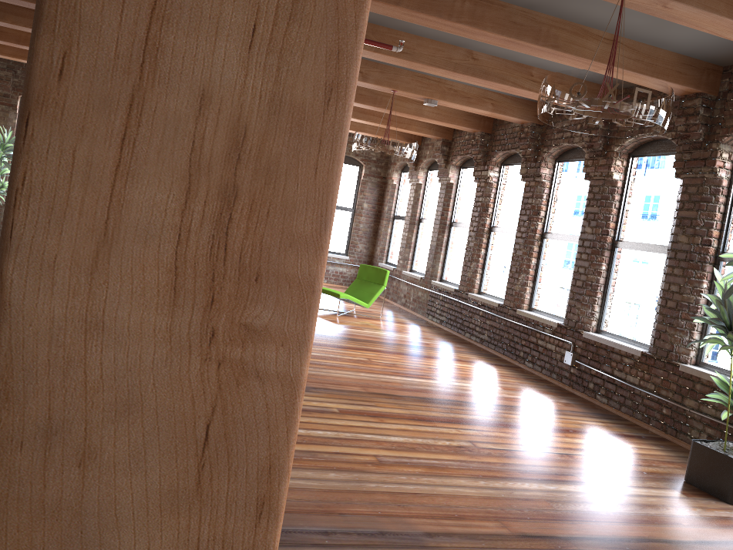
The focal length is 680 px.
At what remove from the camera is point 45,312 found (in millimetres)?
605

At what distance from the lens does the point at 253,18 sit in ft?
2.05

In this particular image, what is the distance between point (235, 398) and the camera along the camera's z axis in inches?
26.2

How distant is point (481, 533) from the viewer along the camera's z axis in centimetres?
351

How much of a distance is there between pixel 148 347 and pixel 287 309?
133 mm

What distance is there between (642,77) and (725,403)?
2.67 meters

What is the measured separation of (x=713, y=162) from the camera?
19.8 ft

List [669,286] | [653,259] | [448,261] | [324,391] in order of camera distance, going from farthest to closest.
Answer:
[448,261] → [653,259] → [669,286] → [324,391]

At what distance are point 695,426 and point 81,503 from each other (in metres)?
6.23

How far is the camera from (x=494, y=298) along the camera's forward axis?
32.5ft

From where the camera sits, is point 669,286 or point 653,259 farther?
point 653,259

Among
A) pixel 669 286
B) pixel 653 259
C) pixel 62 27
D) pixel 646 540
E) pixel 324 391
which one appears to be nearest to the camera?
pixel 62 27

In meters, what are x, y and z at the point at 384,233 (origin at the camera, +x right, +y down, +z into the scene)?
(0.38, -0.89, 14.60)

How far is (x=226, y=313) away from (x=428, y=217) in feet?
40.1

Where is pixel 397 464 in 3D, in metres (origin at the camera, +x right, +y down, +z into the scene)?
(0.19, 1.18, 4.31)

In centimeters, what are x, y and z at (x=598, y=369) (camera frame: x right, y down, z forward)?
(245, 100, 725)

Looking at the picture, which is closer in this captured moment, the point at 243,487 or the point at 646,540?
the point at 243,487

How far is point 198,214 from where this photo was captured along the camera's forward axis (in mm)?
633

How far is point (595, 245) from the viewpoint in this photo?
7592mm

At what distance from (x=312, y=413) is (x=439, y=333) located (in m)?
5.49

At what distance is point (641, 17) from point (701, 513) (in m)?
3.61

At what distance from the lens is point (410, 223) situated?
43.2 ft
